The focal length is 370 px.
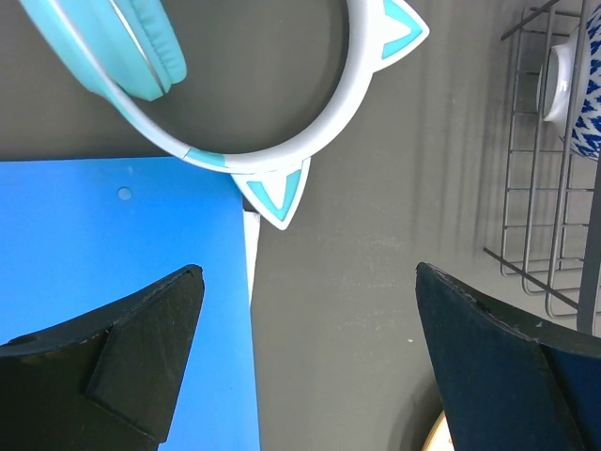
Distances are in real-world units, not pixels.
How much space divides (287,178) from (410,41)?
0.413 feet

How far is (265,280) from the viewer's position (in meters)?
0.275

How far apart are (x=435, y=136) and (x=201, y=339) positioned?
0.236 m

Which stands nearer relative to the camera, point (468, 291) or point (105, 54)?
point (468, 291)

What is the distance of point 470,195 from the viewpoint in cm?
30.7

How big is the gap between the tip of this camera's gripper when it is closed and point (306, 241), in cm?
12.9

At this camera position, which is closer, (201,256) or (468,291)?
(468,291)

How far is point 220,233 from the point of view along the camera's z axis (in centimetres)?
25.5

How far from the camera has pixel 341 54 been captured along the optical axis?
0.262 m

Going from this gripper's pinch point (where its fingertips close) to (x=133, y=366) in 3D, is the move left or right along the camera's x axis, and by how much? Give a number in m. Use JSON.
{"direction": "left", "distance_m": 0.046}

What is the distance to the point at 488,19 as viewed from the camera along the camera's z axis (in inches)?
11.25

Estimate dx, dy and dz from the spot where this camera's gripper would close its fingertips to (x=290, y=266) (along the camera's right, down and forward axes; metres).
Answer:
(-0.012, 0.011, 0.129)

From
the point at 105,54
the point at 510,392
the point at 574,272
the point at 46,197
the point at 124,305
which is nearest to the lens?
the point at 510,392

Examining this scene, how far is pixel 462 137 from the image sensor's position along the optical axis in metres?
0.296

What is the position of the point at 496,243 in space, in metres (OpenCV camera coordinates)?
(0.168, 0.016, 0.321)

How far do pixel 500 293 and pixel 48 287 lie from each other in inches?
14.00

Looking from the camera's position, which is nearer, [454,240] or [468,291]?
[468,291]

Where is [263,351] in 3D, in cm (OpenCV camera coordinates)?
(-3.2, 9.7, 28.3)

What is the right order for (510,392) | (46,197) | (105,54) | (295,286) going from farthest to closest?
(295,286)
(46,197)
(105,54)
(510,392)

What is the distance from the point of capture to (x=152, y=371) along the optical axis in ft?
0.345

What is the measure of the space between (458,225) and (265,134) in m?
0.177

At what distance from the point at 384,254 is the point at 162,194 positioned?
17.2 cm

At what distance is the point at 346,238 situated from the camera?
285 mm

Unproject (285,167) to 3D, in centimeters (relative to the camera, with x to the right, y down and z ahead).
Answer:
(-1.3, -3.8, 24.0)

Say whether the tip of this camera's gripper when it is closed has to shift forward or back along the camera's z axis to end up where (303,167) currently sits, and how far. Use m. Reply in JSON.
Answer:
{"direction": "forward", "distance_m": 0.094}

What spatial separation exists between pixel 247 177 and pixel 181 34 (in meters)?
0.103

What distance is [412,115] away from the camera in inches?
11.12
